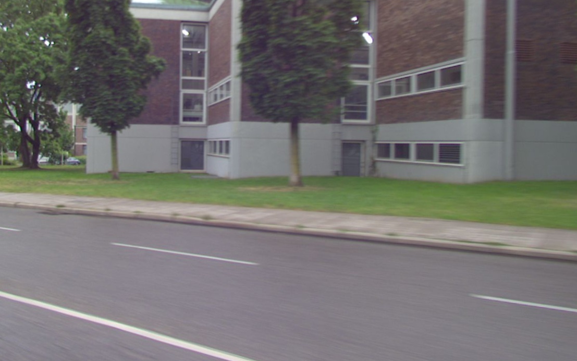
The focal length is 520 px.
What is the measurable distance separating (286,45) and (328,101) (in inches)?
94.4

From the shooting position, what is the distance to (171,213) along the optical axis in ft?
44.5

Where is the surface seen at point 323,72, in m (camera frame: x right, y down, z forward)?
(1.12, -3.43, 17.21)

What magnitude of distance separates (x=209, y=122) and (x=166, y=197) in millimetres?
13790

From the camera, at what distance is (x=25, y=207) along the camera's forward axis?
15.5m

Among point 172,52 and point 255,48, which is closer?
point 255,48

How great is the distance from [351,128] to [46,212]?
1547 centimetres

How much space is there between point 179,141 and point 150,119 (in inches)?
83.7

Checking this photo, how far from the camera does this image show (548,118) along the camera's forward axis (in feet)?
67.0

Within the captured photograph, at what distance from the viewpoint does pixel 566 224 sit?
11.4 meters

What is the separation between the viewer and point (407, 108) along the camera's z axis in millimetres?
23565

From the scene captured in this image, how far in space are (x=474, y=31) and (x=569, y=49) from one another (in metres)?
3.90

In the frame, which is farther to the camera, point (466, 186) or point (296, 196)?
point (466, 186)

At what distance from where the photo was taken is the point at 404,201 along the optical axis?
49.5ft

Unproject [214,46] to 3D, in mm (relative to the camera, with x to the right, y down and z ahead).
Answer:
(-4128, -7303, 28566)

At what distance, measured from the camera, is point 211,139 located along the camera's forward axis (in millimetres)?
29366

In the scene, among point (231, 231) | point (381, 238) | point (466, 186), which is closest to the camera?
point (381, 238)

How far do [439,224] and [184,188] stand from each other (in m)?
12.6

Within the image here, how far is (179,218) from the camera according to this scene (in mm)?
12567

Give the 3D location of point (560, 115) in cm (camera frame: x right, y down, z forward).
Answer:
(961, -233, 2057)

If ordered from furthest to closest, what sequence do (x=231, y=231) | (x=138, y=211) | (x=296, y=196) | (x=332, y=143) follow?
(x=332, y=143), (x=296, y=196), (x=138, y=211), (x=231, y=231)

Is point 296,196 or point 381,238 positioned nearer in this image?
point 381,238

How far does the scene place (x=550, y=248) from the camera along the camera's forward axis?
9.39 metres
